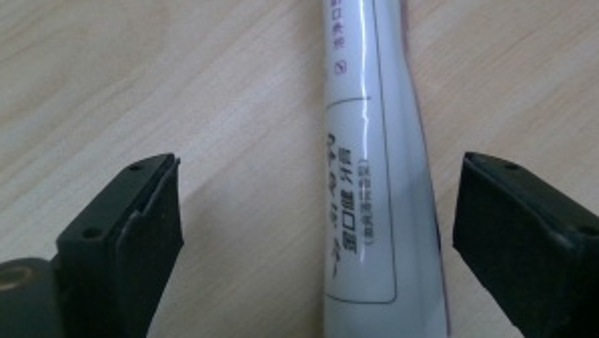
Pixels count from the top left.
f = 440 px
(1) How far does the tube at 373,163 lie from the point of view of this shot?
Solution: 98 millimetres
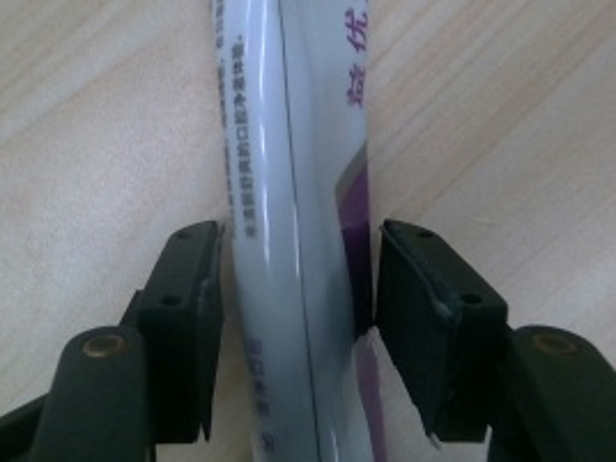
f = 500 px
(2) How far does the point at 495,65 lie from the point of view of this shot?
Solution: 120 millimetres
